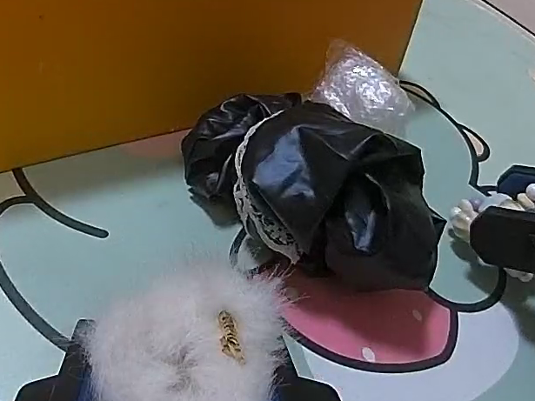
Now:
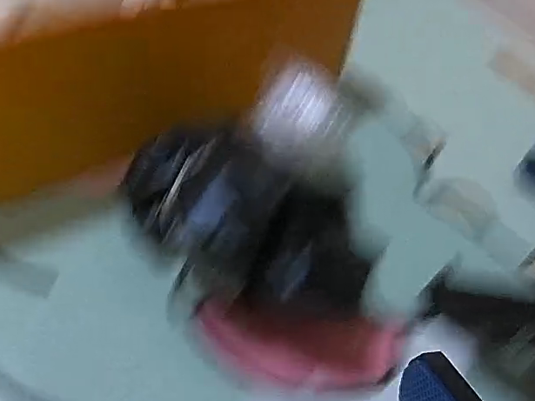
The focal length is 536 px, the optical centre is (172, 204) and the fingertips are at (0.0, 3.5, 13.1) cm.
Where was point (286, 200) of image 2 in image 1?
[365, 150]
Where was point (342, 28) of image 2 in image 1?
[407, 25]
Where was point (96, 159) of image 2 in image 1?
[150, 129]
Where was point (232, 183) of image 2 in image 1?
[303, 140]
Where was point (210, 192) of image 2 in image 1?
[279, 150]
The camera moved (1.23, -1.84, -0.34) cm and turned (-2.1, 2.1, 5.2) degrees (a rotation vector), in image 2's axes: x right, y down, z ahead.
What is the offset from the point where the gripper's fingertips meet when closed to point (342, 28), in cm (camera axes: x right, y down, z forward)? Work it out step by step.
Match in image 1: (407, 25)
Lens distortion: too large to triangulate
Depth: about 22.0 cm
Right of the camera: about 7.5 cm
Down from the camera: about -7.8 cm
From the fingertips = (right, down, depth) - fingertips = (7.5, -7.8, 22.0) - (0.0, 3.5, 13.1) = (7.5, -11.3, 8.9) cm
Between the fingers? no
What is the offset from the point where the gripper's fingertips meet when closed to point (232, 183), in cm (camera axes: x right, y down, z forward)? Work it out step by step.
Match in image 1: (303, 140)
Lens distortion: small
Corrected for the turn = (303, 140) rotated by (2.1, -2.1, -5.2) degrees = (276, 110)
Disparity in y = 110 - 183 = -73 px
Pixels from centre = 110 - 204 = -94 px
Depth = (focal length * move down - pixels from centre * move ahead) / disparity = (536 * (-1.84) - (-94) * (-0.34)) / (-73) = (-986.24 - 31.96) / (-73) = -1018.2 / (-73) = 13.9 cm
Right of the camera = (x - centre x) * depth / focal length = (232 - 172) * 13.9 / 536 = 1.6 cm
Down from the camera = (y - centre y) * depth / focal length = (183 - 204) * 13.9 / 536 = -0.5 cm
From the fingertips = (right, down, depth) - fingertips = (1.6, -0.5, 13.9) - (0.0, 3.5, 13.1) = (1.6, -4.0, 0.8) cm
Between the fingers? no
